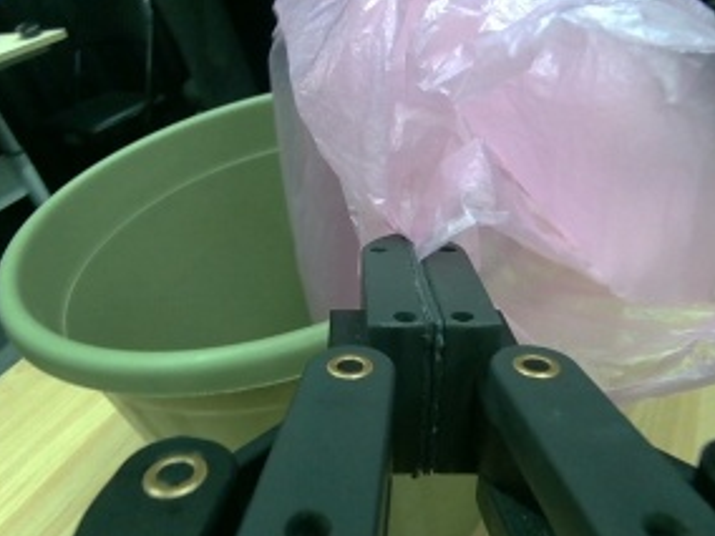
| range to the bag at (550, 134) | 13cm |
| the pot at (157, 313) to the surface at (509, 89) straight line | 23cm |
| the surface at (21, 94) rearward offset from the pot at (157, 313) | 165cm |
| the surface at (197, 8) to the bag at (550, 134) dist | 147cm |
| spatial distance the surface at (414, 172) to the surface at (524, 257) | 3cm |
